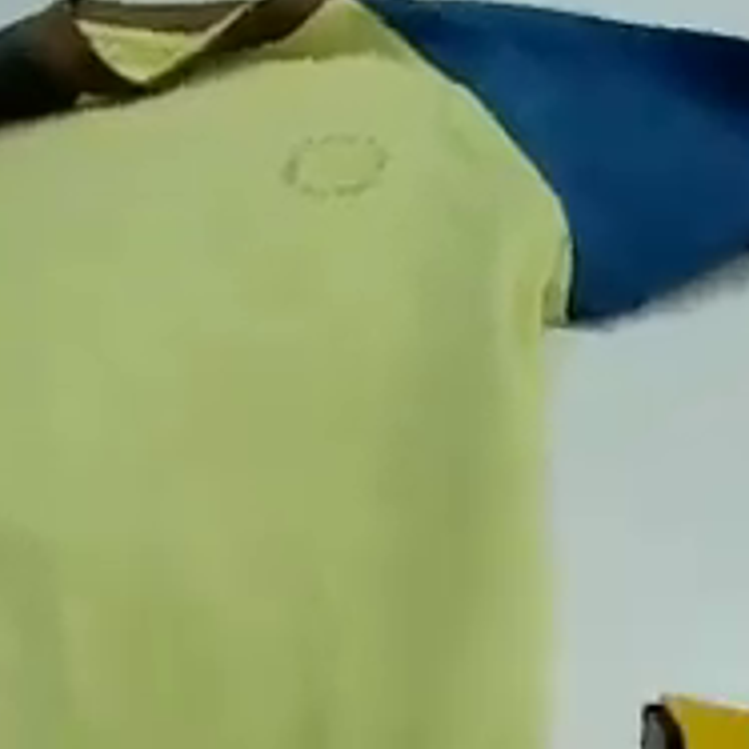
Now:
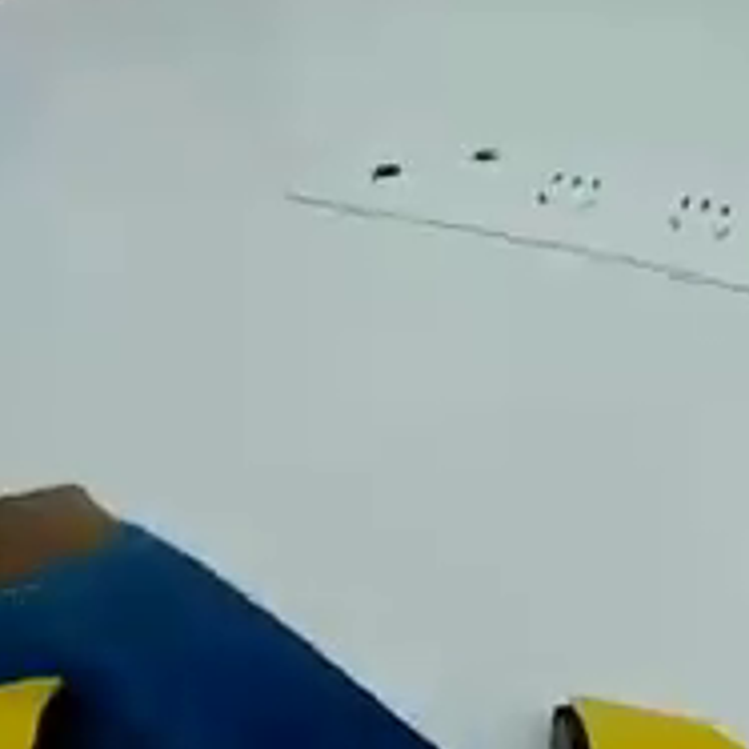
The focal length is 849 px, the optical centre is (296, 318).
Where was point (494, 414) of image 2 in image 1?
out of view
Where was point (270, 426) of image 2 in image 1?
out of view
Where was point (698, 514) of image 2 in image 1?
out of view
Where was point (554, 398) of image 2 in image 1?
out of view
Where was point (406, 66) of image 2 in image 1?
out of view
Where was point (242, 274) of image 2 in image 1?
out of view
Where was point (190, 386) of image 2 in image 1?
out of view
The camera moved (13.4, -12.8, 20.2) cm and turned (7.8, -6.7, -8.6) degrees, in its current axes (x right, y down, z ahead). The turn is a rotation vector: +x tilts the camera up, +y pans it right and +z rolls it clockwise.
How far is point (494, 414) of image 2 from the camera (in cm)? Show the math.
In image 1: out of view, so can't triangulate
Depth ≈ 18.1 cm
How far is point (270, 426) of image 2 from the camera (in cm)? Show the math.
In image 1: out of view, so can't triangulate
Depth ≈ 18.9 cm
